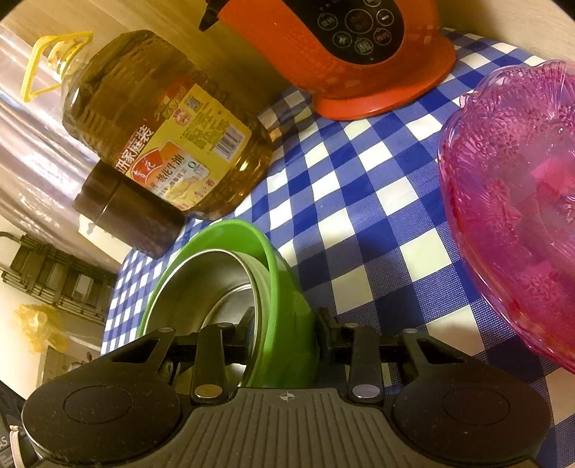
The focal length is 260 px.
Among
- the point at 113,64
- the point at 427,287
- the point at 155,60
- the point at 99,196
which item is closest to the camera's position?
the point at 427,287

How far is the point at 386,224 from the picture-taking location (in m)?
0.18

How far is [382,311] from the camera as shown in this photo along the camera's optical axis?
15.2cm

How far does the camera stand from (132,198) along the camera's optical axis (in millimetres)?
382

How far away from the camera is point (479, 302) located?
113 mm

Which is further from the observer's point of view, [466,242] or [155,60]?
[155,60]

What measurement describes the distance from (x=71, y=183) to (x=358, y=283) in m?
1.77

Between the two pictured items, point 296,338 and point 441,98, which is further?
point 441,98

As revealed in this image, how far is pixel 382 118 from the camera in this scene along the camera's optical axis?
0.752ft

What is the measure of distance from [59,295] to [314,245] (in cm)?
220.6

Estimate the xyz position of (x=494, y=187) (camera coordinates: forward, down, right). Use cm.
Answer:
(10.8, -3.3, 11.0)

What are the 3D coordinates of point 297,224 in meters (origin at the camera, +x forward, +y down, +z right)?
(0.242, -0.022, 0.010)

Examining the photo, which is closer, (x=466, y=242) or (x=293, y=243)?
(x=466, y=242)

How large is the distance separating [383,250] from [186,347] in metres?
0.14

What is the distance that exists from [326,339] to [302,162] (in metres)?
0.23

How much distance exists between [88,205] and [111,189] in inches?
2.04

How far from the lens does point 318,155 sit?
10.76 inches

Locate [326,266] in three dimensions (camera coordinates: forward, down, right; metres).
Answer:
(0.197, 0.013, 0.030)

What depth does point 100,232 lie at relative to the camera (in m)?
1.22

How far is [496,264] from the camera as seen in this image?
0.264 ft

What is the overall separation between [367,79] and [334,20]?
0.226 feet

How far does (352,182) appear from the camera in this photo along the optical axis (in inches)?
8.71

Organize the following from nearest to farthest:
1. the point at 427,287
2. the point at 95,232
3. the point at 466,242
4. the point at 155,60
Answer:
the point at 466,242, the point at 427,287, the point at 155,60, the point at 95,232
